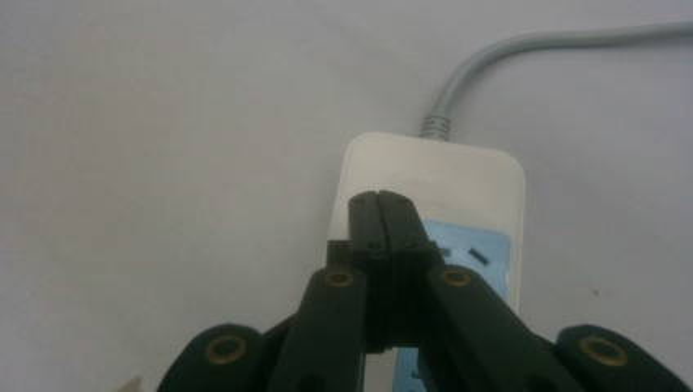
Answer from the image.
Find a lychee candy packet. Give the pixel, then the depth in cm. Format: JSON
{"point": null, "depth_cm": null}
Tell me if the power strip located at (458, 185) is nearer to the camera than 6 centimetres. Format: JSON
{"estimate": false}
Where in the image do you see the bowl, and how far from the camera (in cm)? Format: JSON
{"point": null, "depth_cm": null}
